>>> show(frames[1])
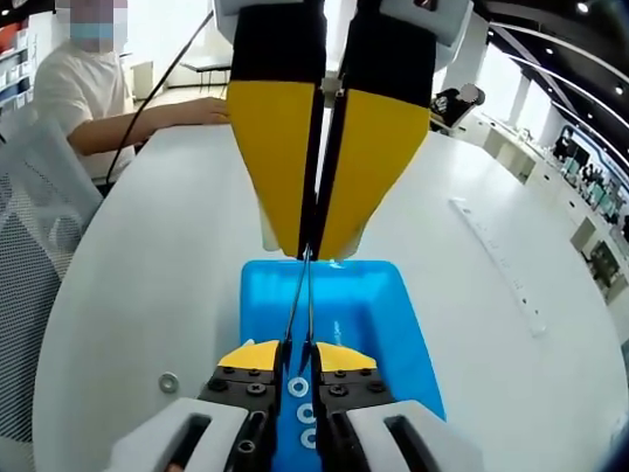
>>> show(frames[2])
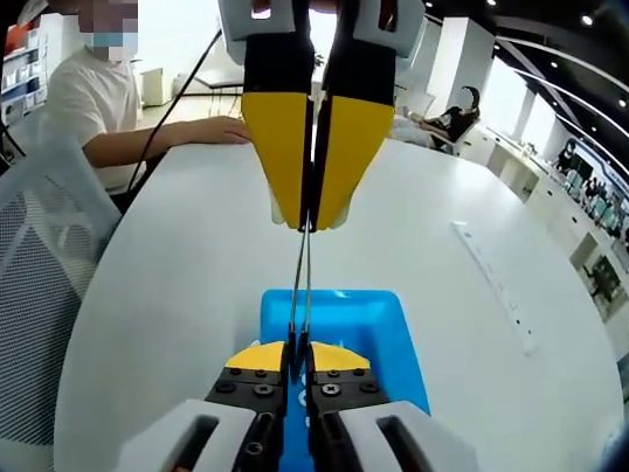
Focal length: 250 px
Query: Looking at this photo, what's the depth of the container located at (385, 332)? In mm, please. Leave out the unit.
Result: 216
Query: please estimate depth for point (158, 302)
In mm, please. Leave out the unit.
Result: 212
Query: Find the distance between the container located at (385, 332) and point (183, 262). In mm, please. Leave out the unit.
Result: 230
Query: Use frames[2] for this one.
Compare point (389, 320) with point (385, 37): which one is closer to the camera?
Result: point (385, 37)
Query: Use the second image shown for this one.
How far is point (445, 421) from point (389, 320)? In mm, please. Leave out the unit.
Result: 132
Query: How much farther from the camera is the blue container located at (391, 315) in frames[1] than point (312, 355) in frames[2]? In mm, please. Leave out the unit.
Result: 90
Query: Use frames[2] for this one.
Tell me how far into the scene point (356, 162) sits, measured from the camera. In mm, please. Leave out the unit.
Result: 77
